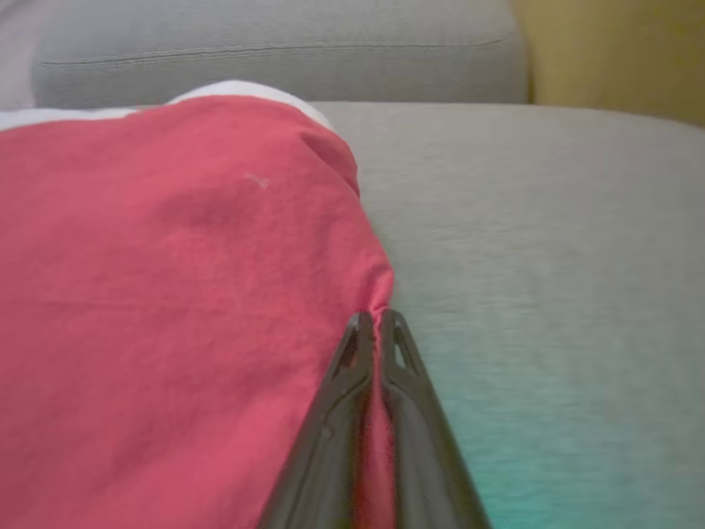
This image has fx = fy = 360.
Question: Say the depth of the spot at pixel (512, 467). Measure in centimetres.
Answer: Around 10.5 centimetres.

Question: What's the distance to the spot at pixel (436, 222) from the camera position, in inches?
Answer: About 6.8 inches from the camera.

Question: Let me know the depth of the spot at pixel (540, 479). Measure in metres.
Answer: Depth: 0.103 metres.

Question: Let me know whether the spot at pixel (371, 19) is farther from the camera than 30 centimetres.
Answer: Yes

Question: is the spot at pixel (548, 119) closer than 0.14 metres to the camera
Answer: No

